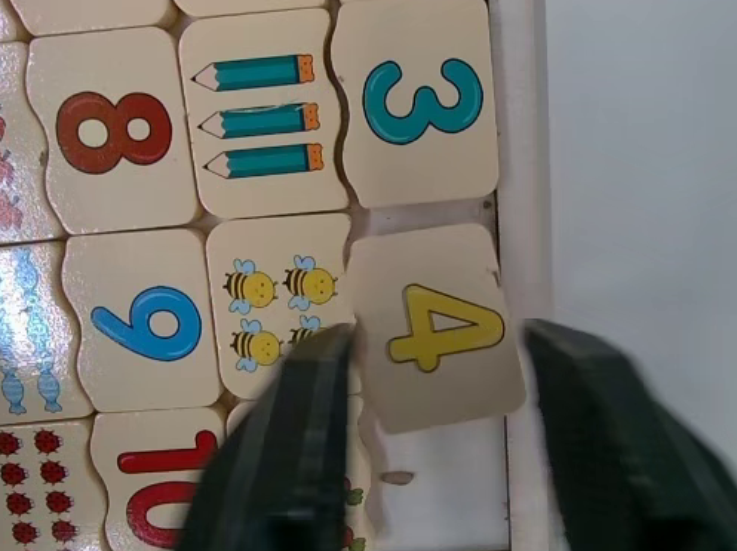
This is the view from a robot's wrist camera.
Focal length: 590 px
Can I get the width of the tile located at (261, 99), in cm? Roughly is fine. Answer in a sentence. Edge to edge, the tile located at (261, 99) spans 3 centimetres.
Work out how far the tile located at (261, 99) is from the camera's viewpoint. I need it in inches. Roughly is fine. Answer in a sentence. In this image, the depth of the tile located at (261, 99) is roughly 4 inches.
